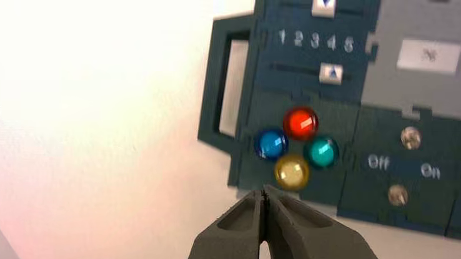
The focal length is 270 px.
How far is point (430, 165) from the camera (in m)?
0.240
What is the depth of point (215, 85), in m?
0.257
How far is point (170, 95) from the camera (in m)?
0.352
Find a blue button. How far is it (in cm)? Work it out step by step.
Location: (272, 140)
Opposite edges: (255, 144), (287, 144)
Span in pixels = 287 - 255 = 32 px
Physical span ≈ 3.0 cm
Distance = focal length × physical span / span in pixels = 270 × 3.0 / 32 = 25.3 cm
